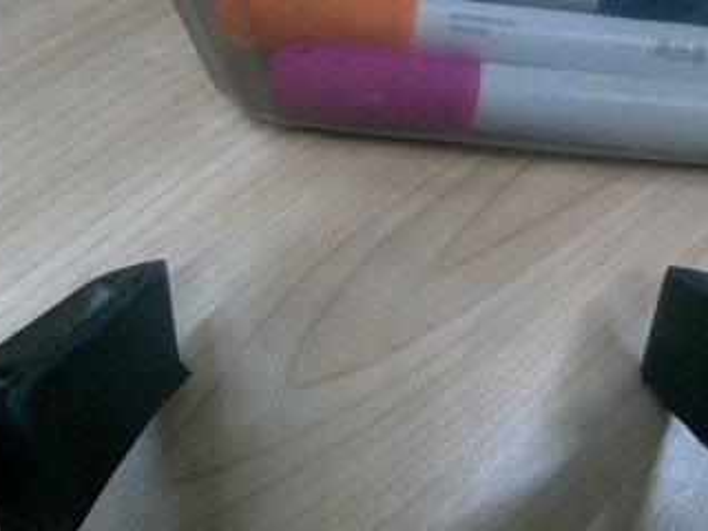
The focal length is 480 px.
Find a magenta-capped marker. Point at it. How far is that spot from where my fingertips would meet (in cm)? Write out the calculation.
Where the fingertips would meet: pixel (406, 297), depth: about 11.4 cm
Magenta-capped marker: pixel (372, 89), depth: about 10.5 cm
Forward = object depth - fingertip depth = 10.5 - 11.4 = -0.9 cm
Right of the fingertips: about -0.8 cm
Down from the fingertips: about -4.6 cm
Total distance = sqrt(forward^2 + right^2 + down^2) = sqrt((-0.9)^2 + (-0.8)^2 + (-4.6)^2) = 4.8 cm
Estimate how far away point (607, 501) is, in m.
0.090
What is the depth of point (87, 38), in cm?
13.6
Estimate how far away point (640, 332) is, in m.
0.103
